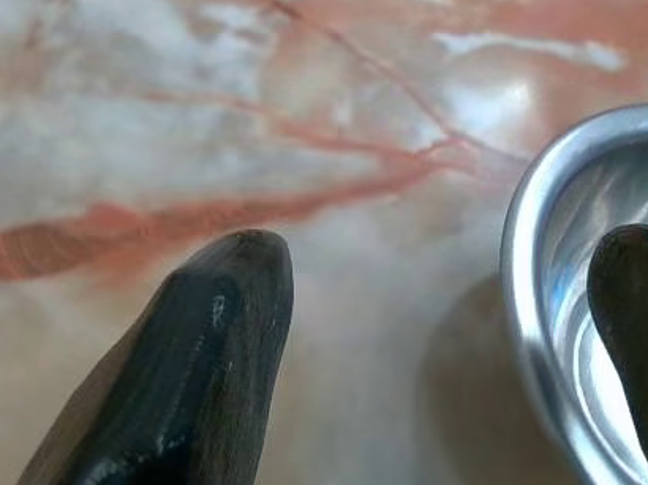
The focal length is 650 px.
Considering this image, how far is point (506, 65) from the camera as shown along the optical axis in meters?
0.220

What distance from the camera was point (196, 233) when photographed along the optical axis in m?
0.170

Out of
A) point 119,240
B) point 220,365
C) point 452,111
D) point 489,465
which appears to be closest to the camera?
point 220,365

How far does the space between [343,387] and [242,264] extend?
73 mm

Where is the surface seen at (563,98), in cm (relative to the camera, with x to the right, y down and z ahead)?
(8.4, -5.0, 21.3)

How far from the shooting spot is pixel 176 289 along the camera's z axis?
0.252 feet

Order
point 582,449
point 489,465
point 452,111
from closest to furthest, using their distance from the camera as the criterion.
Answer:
point 582,449 < point 489,465 < point 452,111

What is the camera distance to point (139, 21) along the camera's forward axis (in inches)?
8.34

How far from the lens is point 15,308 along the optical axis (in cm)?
15.4

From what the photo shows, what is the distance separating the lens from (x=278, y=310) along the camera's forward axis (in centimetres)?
9.9

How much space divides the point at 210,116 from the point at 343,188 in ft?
0.151

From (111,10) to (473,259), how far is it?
0.143m

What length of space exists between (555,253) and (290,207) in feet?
0.233

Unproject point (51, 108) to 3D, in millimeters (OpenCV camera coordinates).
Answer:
(-76, -38, 188)

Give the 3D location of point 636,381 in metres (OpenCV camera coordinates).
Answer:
(0.044, 0.020, 0.087)

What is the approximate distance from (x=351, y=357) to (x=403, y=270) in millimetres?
29

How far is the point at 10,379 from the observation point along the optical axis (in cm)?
14.5

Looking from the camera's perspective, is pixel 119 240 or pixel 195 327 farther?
pixel 119 240

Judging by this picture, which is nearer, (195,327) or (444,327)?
(195,327)

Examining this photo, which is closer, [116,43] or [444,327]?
[444,327]

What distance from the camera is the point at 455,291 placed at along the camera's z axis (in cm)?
16.6

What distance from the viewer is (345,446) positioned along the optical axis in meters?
0.142

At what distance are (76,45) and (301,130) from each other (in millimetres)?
75
